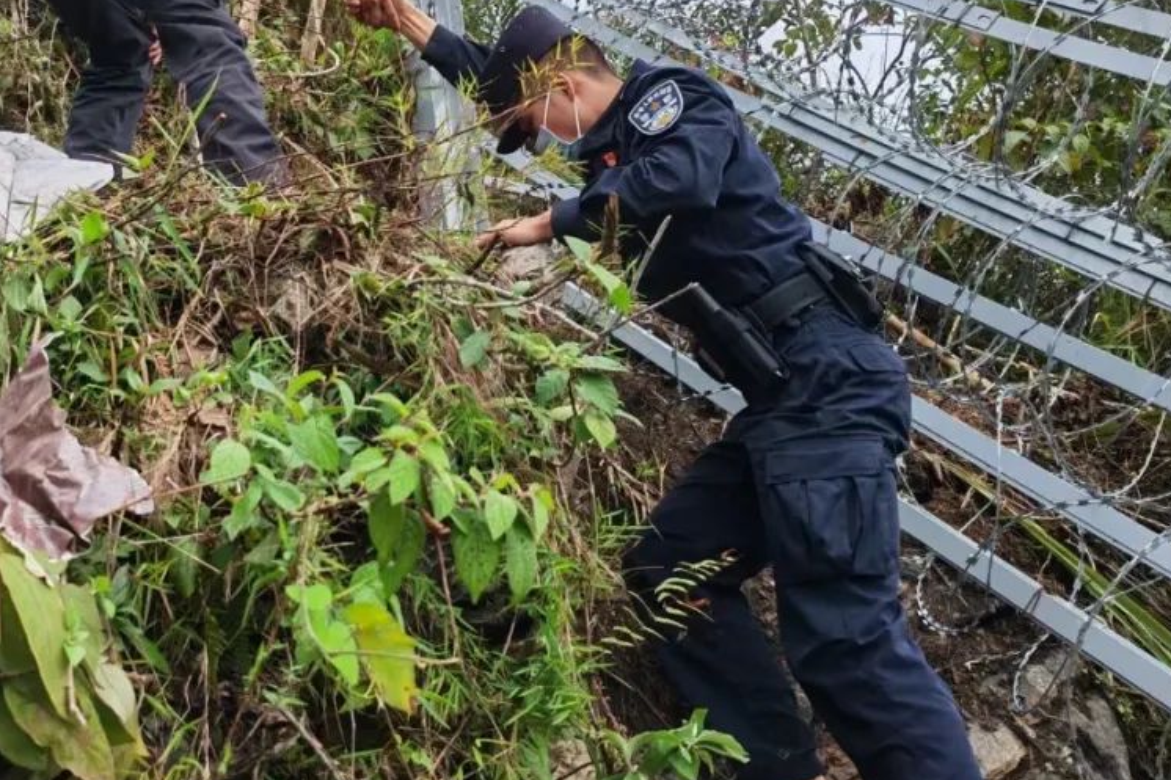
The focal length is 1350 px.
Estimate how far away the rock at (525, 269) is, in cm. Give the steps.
Opposite edges: (495, 269), (553, 263)
Physical size ≈ 15.9 cm
Apparent size = √((553 − 495)² + (269 − 263)²) = 58 px
Depth = focal length × physical size / apparent size = 1350 × 15.9 / 58 = 370.1 cm
